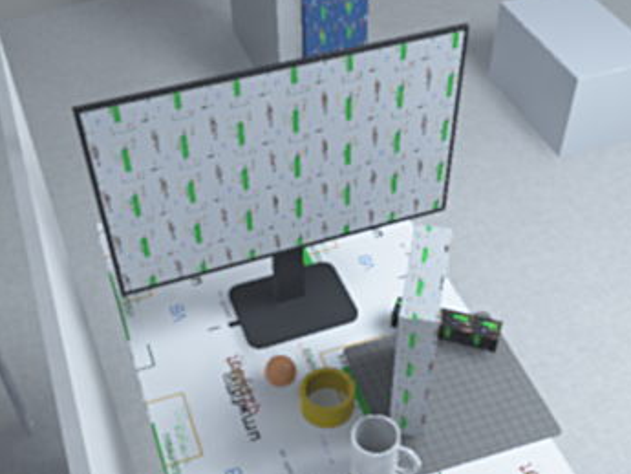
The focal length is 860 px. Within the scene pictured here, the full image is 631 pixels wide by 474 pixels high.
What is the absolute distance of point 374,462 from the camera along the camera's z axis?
4.239ft

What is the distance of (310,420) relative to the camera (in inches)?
56.67

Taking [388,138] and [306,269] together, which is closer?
[388,138]

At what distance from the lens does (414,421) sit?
139.7 centimetres

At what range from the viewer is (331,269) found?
66.97 inches

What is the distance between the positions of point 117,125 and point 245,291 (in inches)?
20.03

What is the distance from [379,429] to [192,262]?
0.42m

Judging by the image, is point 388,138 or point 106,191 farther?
point 388,138

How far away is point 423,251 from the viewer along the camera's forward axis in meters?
1.33

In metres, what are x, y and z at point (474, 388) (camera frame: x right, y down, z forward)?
(0.279, 0.266, 1.495)

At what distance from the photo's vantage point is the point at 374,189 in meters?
1.52

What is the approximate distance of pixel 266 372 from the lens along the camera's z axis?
148.0cm

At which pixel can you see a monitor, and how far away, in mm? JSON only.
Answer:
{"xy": [275, 172], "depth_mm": 1414}

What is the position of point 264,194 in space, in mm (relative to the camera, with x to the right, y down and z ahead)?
(-85, -69, 1436)

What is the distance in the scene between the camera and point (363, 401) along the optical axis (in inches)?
58.21

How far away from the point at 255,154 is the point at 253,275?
39.1 centimetres

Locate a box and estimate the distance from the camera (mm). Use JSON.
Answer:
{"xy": [419, 328], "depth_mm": 1240}

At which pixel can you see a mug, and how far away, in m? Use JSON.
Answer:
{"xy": [377, 440], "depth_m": 1.375}

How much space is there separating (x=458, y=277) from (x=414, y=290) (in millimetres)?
1673
